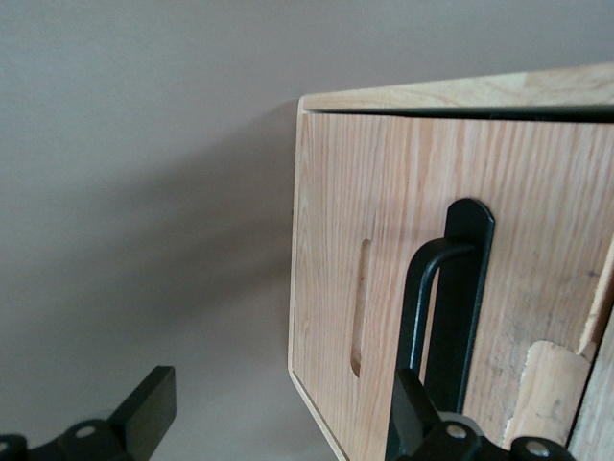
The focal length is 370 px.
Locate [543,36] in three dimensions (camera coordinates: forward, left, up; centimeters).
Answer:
(49.4, -31.2, 26.5)

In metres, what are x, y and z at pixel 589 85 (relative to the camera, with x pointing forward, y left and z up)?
(0.140, -0.106, 0.056)

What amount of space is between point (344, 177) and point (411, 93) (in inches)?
3.71

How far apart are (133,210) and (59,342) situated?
148mm

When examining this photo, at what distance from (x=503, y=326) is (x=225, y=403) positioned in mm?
382

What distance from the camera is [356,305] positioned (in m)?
0.312

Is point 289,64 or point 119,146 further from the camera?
point 289,64

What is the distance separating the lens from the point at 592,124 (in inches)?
5.44

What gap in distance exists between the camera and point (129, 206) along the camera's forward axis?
35.2 centimetres

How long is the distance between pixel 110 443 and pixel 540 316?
16.9cm

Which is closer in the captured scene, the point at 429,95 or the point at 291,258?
the point at 429,95

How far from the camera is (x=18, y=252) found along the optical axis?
325 millimetres

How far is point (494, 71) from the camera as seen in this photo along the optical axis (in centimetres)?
47.9

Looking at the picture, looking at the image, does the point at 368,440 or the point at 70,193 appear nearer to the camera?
the point at 368,440

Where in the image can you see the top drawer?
(402, 270)

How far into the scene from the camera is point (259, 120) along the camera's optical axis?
379mm

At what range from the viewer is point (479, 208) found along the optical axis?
18.2cm

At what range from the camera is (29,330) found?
13.63 inches
